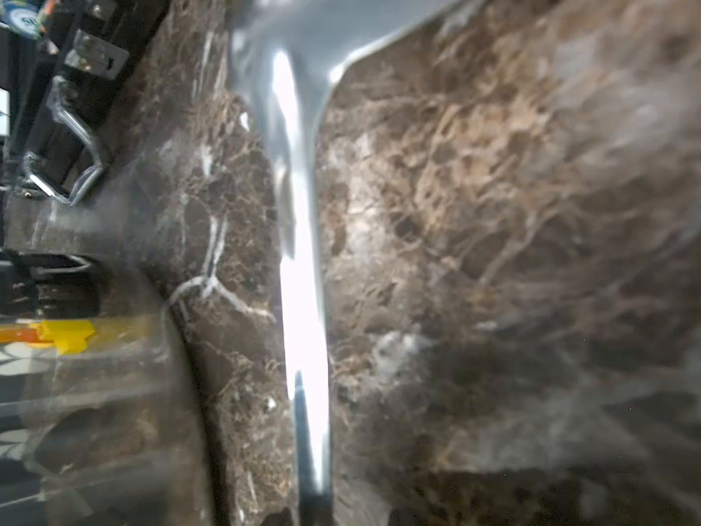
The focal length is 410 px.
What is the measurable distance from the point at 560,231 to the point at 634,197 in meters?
0.011

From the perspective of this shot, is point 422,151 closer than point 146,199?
Yes

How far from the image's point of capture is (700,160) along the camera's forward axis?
0.202 feet

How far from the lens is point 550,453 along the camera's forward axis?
72 mm

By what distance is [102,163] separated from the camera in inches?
10.25

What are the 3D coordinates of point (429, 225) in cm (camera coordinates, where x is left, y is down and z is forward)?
(-1.7, -0.7, 9.3)

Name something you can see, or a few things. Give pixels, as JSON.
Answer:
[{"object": "spoon", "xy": [304, 323]}]

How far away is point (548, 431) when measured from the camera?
73mm

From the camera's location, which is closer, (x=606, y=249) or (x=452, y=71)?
(x=606, y=249)

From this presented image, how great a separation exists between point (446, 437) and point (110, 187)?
266 mm

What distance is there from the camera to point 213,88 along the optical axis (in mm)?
169

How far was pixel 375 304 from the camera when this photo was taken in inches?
4.03

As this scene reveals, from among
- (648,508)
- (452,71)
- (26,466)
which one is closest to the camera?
(648,508)

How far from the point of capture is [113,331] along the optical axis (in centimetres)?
15.5

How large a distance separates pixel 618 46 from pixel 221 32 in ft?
0.471

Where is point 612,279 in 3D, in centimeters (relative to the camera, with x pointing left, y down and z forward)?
(-4.2, 0.3, 6.8)

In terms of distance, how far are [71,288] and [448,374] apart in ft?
0.496

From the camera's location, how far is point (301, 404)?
121mm
